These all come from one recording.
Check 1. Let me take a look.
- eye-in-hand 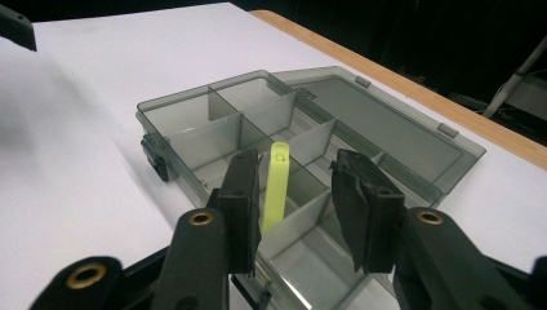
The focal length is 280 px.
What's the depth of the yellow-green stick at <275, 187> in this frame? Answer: Somewhere near 7.4in.
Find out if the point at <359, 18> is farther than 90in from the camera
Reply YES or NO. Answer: NO
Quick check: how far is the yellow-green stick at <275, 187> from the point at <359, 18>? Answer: It's about 55.6in.
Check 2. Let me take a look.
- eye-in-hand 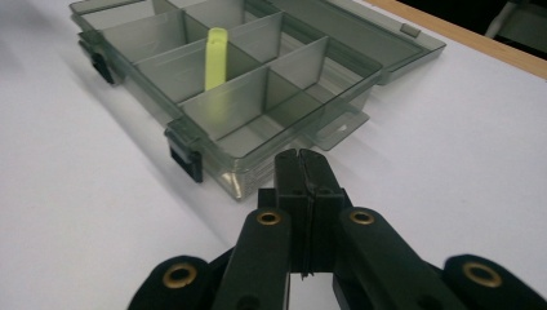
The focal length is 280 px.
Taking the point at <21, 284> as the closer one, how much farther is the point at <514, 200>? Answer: Close to 2.1in.
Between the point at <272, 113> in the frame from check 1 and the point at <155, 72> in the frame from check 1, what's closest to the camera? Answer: The nearer one is the point at <272, 113> in the frame from check 1.
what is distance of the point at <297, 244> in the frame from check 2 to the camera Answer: I'd estimate 3.2in.
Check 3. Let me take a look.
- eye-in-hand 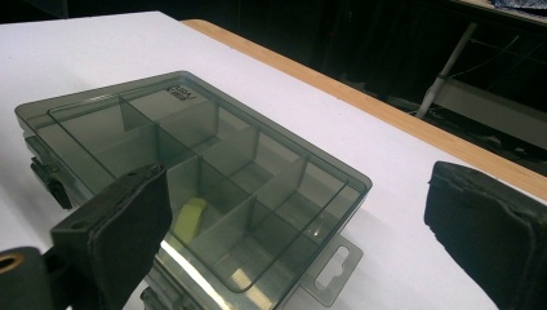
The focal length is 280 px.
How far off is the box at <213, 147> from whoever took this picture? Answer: About 7.6in from the camera.
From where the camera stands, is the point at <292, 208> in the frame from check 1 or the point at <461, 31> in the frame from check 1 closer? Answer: the point at <292, 208> in the frame from check 1
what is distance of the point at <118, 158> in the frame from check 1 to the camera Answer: The depth is 9.0in.
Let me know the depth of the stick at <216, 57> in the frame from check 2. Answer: It's about 7.2in away.
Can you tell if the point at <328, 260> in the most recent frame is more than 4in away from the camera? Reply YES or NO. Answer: YES
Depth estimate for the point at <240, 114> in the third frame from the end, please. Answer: 8.9in from the camera.
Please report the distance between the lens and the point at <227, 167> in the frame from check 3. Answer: It's 8.7in away.
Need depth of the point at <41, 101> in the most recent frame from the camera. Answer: Depth: 7.2in.
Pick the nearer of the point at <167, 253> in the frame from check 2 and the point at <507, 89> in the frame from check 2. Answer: The closer one is the point at <167, 253> in the frame from check 2.
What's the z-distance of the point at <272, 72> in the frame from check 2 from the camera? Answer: Somewhere near 6.9in.
